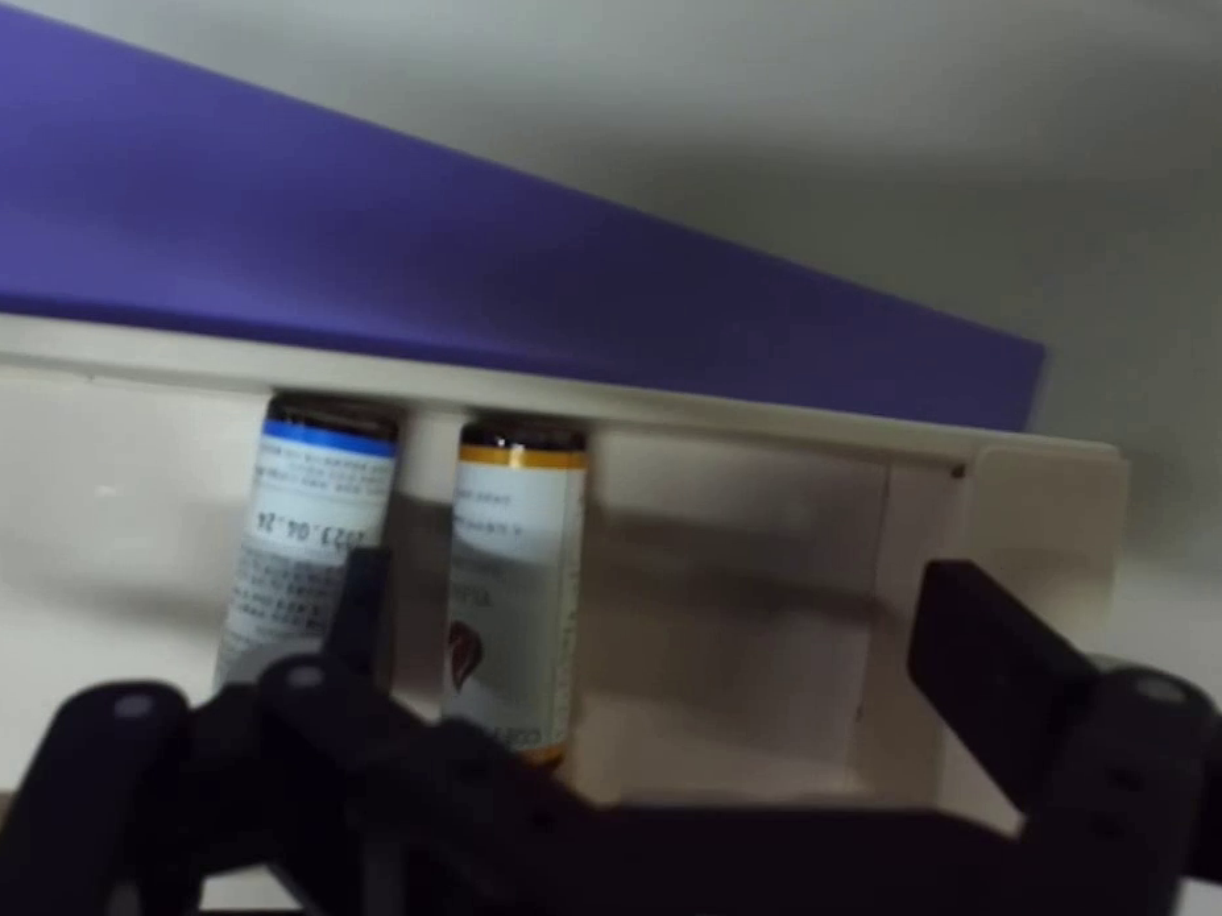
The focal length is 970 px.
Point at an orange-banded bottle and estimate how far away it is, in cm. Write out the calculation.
Position in the image: (517, 595)
Edges: (449, 587), (578, 595)
Apparent size = sqrt((578 - 449)^2 + (595 - 587)^2) = 129 px
True size: about 2.3 cm
Distance from the camera = focal length * true size / apparent size = 970 * 2.3 / 129 = 17.3 cm
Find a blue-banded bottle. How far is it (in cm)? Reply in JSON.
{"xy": [307, 529], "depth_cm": 15.9}
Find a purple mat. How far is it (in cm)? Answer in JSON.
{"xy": [25, 173], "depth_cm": 17.0}
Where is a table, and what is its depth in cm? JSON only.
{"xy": [816, 78], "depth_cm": 20.3}
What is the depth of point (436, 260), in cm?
18.7
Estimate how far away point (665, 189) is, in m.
0.197
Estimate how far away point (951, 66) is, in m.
0.210
